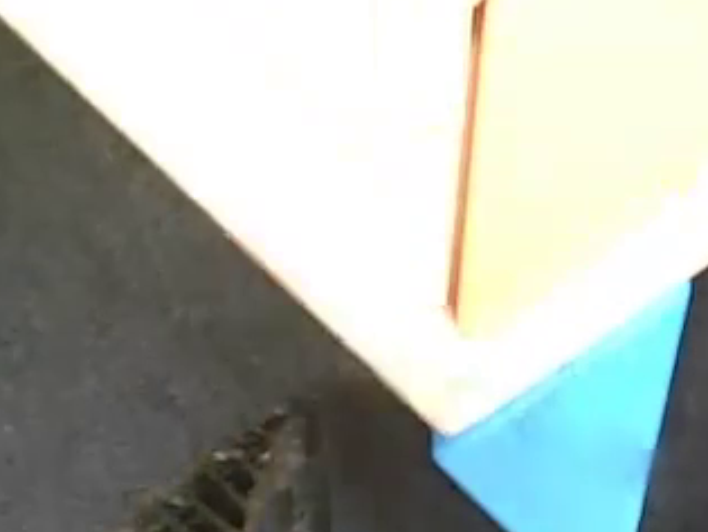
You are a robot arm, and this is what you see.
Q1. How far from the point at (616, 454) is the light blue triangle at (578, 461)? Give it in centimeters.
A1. It comes to 0.5 cm.

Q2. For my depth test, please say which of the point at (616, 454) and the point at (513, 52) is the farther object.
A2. The point at (616, 454), I'd say.

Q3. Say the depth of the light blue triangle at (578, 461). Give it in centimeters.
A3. It's 12.3 cm away.

